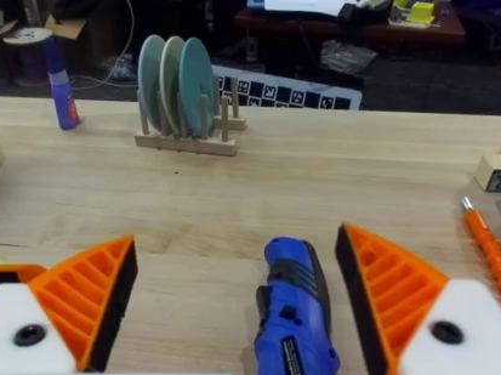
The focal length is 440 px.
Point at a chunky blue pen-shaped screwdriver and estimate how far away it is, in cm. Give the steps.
Position in the image: (295, 327)
Edges: (256, 336), (330, 337)
Size in pixels = √((330 - 256)² + (337 - 336)²) = 74 px
Actual size ≈ 5.0 cm
Distance = focal length × actual size / size in pixels = 440 × 5.0 / 74 = 29.7 cm
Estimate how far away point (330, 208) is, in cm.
46.9
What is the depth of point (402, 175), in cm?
52.1
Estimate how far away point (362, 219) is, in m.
0.457
